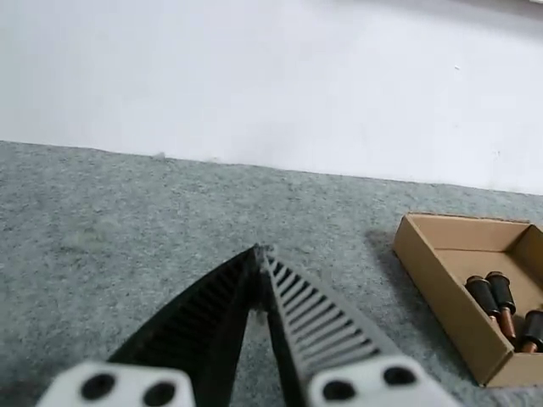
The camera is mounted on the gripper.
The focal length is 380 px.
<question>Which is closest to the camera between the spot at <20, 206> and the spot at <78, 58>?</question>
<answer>the spot at <20, 206></answer>
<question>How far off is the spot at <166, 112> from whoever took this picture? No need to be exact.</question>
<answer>about 44 centimeters</answer>
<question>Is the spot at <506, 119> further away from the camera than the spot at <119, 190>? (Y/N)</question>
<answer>Y</answer>
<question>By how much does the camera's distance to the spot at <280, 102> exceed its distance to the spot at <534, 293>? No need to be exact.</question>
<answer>about 9 centimeters</answer>
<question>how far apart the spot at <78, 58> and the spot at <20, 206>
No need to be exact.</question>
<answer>about 16 centimeters</answer>
